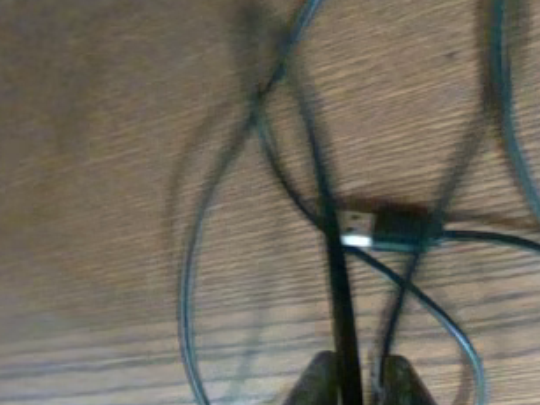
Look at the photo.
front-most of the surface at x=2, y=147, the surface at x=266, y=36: The surface at x=266, y=36
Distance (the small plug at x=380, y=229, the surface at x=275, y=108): 5.4 cm
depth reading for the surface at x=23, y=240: 25.8 cm
